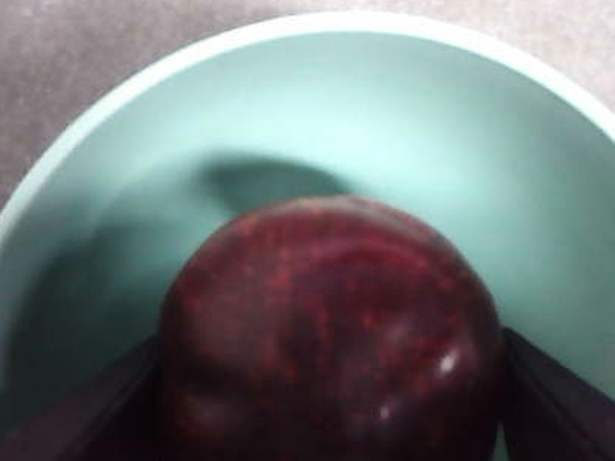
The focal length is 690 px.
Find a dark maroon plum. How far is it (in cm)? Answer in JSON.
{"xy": [330, 338], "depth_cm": 9.8}
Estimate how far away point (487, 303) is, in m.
0.11
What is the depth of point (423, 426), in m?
0.10
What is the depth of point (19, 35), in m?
0.17
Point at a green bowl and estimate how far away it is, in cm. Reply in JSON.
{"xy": [425, 116], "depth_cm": 14.4}
